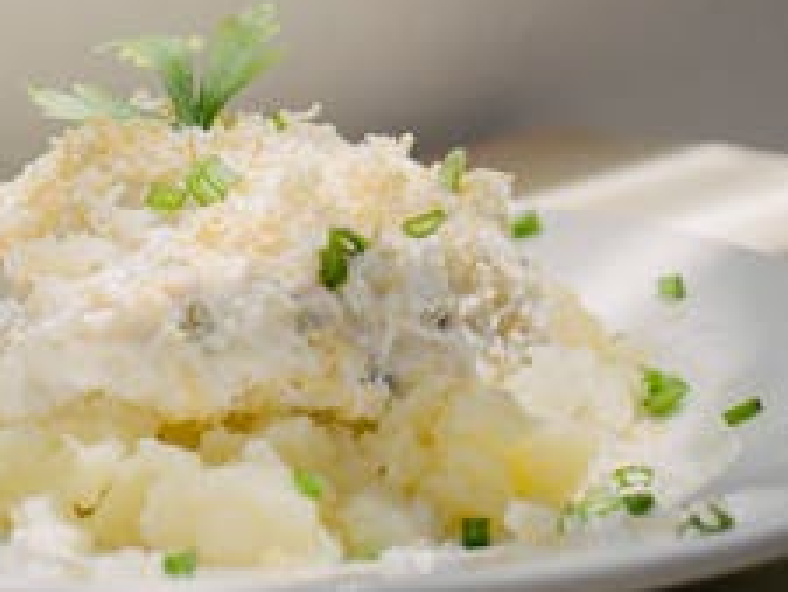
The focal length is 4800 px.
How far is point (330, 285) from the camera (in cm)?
76.0
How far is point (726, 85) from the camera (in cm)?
118.5
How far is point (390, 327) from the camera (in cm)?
75.9
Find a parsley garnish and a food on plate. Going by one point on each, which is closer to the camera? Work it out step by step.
Parsley garnish: pixel (176, 71), depth ≈ 84.3 cm
Food on plate: pixel (208, 348), depth ≈ 75.1 cm
Comparison: 75.1 < 84.3
Answer: food on plate
